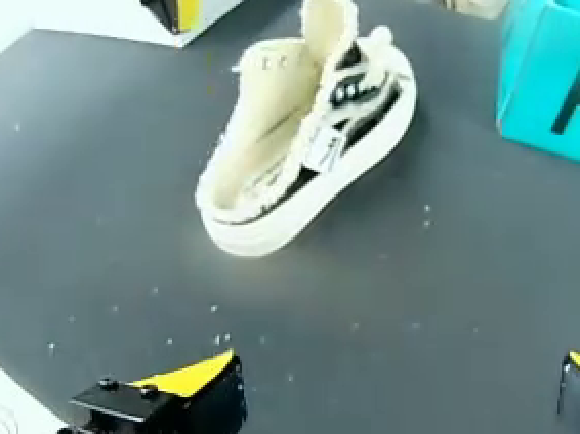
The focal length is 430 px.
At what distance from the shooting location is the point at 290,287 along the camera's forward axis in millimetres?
310

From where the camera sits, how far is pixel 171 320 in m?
0.301

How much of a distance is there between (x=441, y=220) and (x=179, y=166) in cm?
23.8

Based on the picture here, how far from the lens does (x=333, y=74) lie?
29.5 centimetres

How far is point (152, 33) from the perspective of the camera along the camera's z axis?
0.527 meters

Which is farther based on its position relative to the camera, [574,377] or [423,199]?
[423,199]

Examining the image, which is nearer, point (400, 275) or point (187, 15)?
point (187, 15)

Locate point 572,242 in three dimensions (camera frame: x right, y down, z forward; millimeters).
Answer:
(238, 23, 311)

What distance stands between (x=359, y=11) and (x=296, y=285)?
1.442ft

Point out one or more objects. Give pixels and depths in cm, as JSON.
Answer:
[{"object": "shoe", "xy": [308, 127], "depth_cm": 30.1}]

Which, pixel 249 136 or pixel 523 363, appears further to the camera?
pixel 249 136

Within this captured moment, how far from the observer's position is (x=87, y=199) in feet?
1.235

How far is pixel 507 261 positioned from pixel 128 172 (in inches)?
13.56

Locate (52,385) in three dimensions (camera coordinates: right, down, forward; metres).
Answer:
(-0.186, 0.121, 0.272)

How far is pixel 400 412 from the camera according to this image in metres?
0.248

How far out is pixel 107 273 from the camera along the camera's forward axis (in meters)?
0.327

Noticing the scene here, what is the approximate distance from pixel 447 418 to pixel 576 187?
26.1 cm

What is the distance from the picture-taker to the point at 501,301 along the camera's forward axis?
11.29 inches
